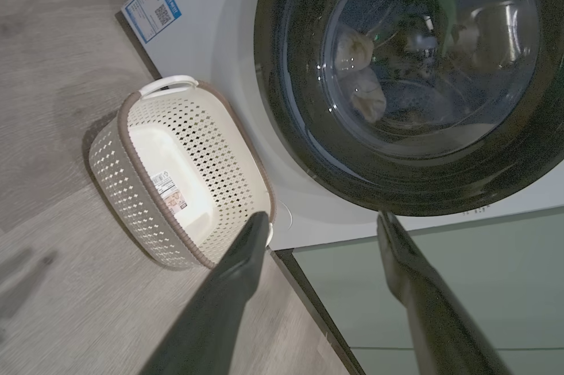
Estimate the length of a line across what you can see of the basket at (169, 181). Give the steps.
Actual size: about 23.9 cm
Endpoints: (118, 214), (244, 135)
Size in the image = sqrt((244 - 118)^2 + (214 - 135)^2) = 149 px
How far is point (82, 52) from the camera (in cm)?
45.4
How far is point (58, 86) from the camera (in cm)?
41.1
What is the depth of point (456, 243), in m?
0.538
